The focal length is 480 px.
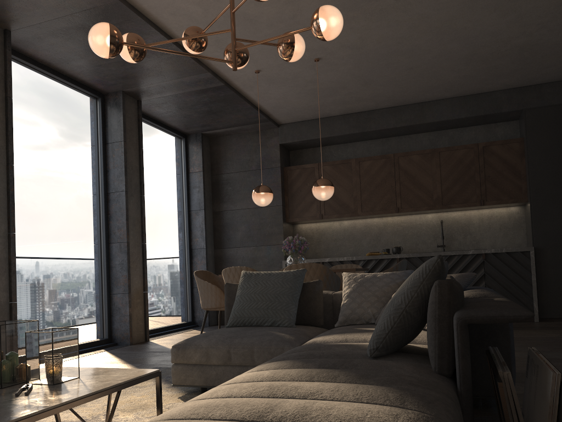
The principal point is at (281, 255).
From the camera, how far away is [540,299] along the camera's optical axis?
20.3 ft

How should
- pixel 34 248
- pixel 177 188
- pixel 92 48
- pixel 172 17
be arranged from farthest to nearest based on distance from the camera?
pixel 177 188
pixel 34 248
pixel 172 17
pixel 92 48

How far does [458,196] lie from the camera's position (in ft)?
22.0

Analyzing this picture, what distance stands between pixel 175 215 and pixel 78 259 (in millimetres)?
2149

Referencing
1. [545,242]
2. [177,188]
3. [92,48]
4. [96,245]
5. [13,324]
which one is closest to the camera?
[13,324]

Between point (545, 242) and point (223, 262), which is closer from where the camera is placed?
point (545, 242)

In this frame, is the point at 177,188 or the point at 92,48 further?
the point at 177,188

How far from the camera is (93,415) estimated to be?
8.59ft

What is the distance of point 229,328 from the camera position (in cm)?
337

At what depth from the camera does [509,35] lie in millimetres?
4927

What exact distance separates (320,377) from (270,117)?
6022 millimetres

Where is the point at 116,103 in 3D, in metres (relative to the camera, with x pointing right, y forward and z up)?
(-1.96, 5.77, 1.81)

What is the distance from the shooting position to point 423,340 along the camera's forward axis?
102 inches

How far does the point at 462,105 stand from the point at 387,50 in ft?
6.47

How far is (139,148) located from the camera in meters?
6.05

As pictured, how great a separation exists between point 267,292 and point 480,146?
459cm

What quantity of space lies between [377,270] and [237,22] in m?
3.79

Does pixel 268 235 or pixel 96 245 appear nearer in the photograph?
pixel 96 245

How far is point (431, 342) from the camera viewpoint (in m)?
1.81

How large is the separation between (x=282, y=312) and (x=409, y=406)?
2.03m

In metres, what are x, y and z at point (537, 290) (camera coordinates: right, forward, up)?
(3.28, 6.20, -0.45)

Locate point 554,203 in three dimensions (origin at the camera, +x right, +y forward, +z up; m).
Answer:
(3.47, 6.16, 0.67)

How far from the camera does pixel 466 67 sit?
5649 mm
